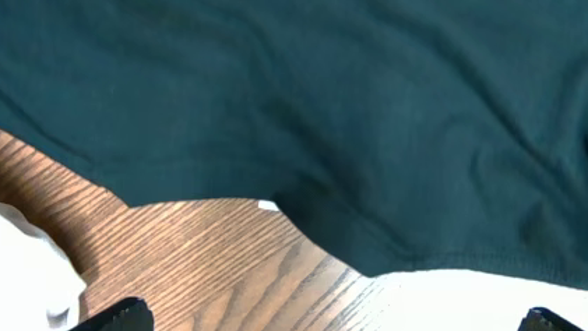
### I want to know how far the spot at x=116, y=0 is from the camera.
0.258 m

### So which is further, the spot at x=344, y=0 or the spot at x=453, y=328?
the spot at x=453, y=328

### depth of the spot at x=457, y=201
0.271 m

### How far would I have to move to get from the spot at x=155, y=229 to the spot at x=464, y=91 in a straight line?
0.204 m

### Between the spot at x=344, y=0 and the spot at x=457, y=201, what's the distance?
0.137 m

